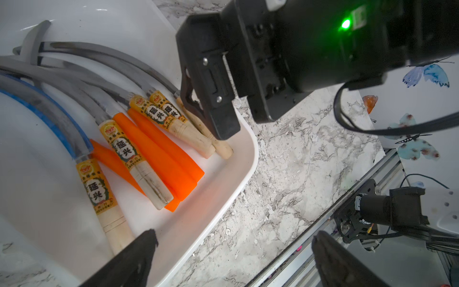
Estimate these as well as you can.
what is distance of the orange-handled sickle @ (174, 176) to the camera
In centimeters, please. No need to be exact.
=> About 23 cm
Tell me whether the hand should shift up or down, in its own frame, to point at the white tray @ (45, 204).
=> Down
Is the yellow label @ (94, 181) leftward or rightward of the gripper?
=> Left
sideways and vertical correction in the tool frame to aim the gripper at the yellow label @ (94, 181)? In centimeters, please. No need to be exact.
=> Left: 17 cm; down: 4 cm
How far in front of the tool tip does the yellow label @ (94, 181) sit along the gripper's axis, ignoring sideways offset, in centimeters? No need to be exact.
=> About 9 cm
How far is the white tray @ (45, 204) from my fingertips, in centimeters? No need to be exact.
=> About 24 cm
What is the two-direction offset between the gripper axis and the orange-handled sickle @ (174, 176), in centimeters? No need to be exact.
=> Left: 8 cm; down: 5 cm
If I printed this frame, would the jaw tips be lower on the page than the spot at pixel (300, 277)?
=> No
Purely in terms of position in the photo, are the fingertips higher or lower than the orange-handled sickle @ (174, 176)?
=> Lower
